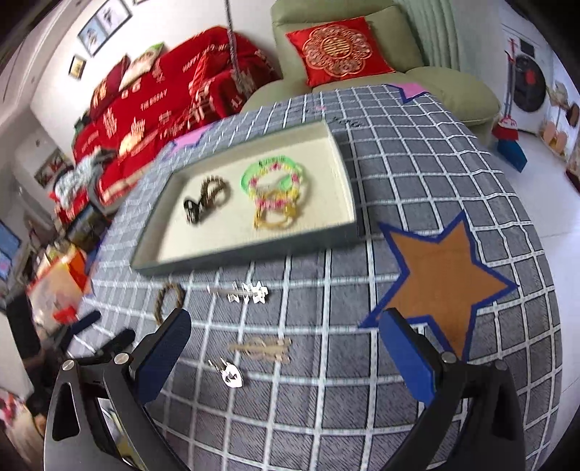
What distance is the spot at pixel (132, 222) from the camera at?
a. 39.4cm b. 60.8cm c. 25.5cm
a
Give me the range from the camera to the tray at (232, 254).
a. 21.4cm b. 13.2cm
a
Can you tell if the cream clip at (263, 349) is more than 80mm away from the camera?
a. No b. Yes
b
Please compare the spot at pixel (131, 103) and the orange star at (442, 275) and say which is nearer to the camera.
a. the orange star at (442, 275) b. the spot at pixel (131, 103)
a
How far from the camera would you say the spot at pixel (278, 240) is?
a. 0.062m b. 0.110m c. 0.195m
c
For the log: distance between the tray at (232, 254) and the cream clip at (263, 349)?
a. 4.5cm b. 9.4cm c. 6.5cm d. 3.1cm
b
